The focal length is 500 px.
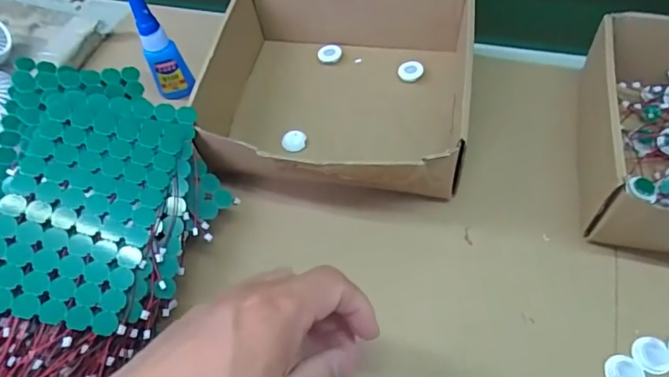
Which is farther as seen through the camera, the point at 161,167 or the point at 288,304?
the point at 161,167

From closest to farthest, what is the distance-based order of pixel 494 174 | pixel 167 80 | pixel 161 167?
pixel 161 167, pixel 494 174, pixel 167 80

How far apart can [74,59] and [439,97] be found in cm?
36.1

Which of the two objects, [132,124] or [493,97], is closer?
[132,124]

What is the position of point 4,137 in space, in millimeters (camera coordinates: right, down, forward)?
(-244, -38, 370)

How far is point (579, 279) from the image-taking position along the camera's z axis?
0.351 metres

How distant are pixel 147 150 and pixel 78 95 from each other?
0.063 metres

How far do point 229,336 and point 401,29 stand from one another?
363 millimetres

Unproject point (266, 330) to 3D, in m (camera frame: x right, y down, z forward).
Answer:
(-0.031, 0.065, 0.231)

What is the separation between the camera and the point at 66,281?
0.303m

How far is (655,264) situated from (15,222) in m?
0.427

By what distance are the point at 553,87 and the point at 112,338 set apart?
1.302ft

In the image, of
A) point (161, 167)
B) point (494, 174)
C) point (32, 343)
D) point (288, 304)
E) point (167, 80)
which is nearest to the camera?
point (288, 304)

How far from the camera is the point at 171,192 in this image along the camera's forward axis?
0.347 meters

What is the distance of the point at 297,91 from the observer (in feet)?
1.529

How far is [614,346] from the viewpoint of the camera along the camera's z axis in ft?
1.070

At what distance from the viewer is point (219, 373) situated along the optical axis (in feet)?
0.714

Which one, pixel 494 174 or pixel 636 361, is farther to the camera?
pixel 494 174

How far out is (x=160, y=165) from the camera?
34.5cm

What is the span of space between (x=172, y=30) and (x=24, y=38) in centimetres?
15.6

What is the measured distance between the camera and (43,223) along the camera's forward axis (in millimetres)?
311

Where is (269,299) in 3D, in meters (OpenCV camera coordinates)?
(-0.031, 0.054, 0.242)

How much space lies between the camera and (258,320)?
23.3 centimetres
